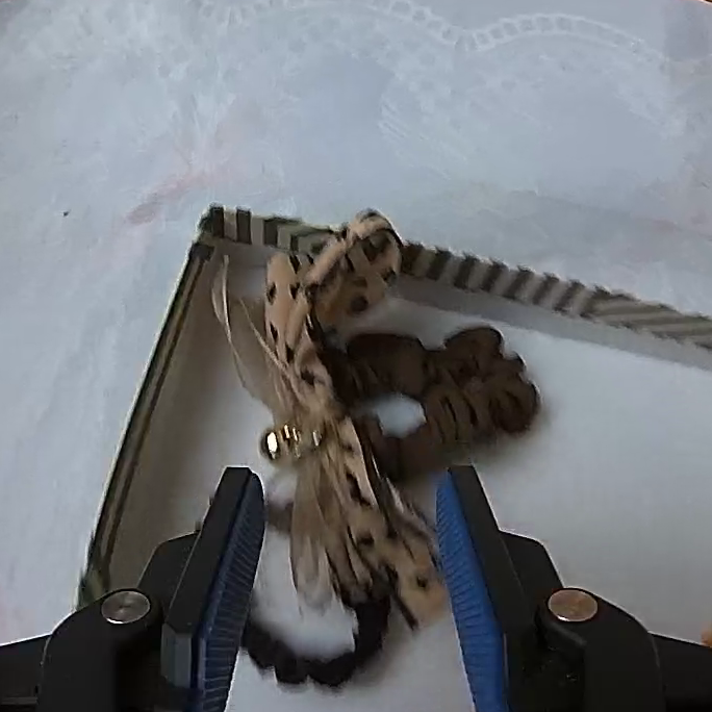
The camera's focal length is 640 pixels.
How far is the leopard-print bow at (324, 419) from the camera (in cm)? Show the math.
True size ≈ 10.5 cm
Opposite edges: (306, 261), (347, 604)
Size in the image = √((347 − 306)² + (604 − 261)²) = 345 px
Depth = focal length × true size / size in the image = 640 × 10.5 / 345 = 19.5 cm
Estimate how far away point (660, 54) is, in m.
0.271
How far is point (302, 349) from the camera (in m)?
0.204
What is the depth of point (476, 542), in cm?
9.3
